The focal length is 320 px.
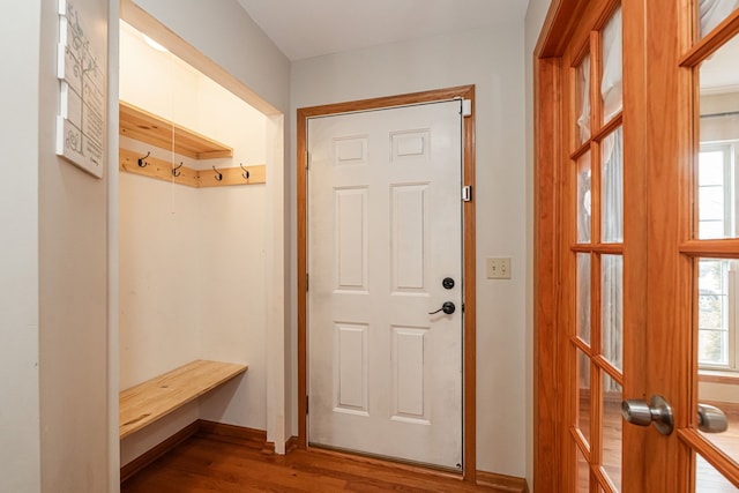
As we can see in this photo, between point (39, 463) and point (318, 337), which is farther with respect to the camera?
point (318, 337)

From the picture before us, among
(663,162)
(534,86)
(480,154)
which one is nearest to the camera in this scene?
(663,162)

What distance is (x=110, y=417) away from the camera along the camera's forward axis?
1.08m

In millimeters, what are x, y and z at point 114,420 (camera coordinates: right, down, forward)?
(-852, 583, 1086)

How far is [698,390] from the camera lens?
594 mm

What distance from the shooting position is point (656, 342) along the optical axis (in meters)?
0.67

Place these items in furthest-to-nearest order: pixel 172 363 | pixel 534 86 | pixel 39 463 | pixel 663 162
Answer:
pixel 172 363, pixel 534 86, pixel 39 463, pixel 663 162

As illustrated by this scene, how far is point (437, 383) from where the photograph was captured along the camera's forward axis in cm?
181

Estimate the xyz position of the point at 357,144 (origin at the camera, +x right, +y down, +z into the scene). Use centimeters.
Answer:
(-7, -61, 195)

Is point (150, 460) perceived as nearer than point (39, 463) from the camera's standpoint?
No

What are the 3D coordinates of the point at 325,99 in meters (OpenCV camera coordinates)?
(-0.28, -0.91, 2.02)

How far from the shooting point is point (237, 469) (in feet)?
6.13

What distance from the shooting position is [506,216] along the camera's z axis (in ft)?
5.63

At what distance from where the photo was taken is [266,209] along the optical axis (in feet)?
6.86

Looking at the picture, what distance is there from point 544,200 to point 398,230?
770 millimetres

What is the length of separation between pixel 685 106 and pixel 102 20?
1560mm

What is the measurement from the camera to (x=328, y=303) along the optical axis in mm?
2016

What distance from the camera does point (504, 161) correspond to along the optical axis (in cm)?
172

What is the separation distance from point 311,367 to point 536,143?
1.76 m

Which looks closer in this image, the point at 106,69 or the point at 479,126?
the point at 106,69

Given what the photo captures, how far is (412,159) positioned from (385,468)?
1.76m

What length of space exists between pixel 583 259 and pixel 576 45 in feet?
2.49

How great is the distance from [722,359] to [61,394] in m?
1.44
